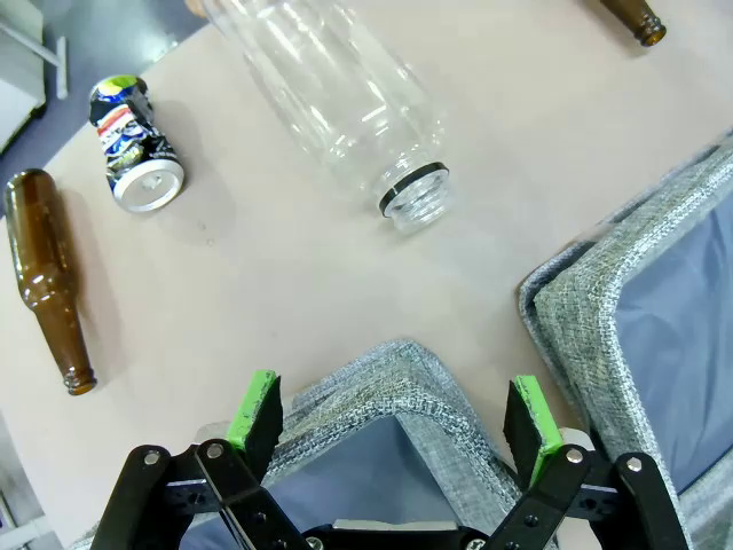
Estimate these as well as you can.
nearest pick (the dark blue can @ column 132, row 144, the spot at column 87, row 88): the dark blue can @ column 132, row 144
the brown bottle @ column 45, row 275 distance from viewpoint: 24.6 cm
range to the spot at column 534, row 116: 24.5 cm
